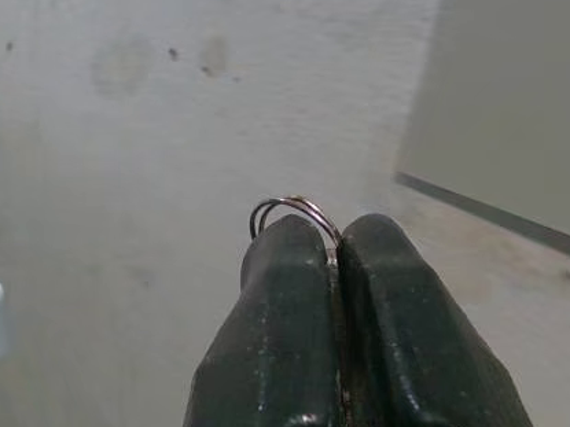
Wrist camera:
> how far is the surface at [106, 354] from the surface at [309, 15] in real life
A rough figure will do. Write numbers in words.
three hundred seventy-six millimetres
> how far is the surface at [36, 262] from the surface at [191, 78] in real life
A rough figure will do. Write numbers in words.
three hundred twenty-two millimetres
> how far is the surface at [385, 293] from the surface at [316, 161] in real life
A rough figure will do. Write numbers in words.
two hundred fifty millimetres
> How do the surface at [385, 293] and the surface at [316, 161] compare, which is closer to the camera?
the surface at [385, 293]
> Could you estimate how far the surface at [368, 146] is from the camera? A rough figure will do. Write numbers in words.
two hundred ninety-two millimetres
